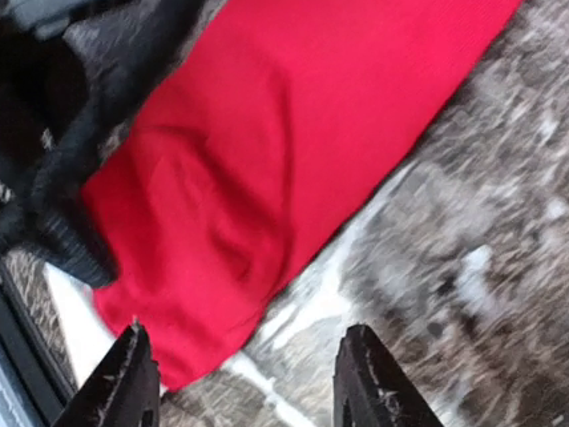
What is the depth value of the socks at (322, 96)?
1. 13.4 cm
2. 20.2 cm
1.

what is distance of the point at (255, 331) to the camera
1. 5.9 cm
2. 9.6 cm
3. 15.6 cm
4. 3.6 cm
3.

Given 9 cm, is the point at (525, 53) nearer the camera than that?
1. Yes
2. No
2.

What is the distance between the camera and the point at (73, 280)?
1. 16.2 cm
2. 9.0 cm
1.

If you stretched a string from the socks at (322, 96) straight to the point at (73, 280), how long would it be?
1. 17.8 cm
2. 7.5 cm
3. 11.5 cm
3.

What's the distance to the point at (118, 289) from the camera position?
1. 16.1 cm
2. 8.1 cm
1.

